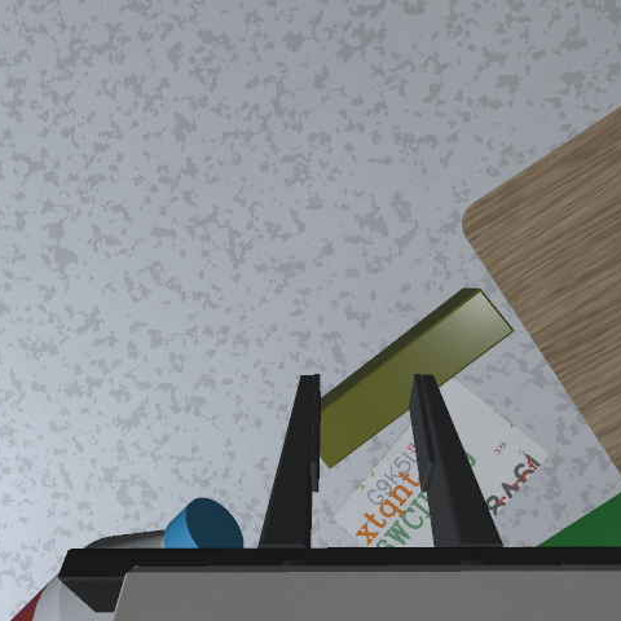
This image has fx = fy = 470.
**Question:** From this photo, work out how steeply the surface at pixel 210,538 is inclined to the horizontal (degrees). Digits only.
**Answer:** 90

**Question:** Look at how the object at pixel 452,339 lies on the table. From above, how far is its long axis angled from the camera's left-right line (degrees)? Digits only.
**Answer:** 39

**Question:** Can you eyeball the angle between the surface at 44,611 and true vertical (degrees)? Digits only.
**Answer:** 40

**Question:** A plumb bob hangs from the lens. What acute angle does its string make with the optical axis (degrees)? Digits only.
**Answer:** 11

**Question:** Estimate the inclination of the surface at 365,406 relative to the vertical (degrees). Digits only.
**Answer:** 90

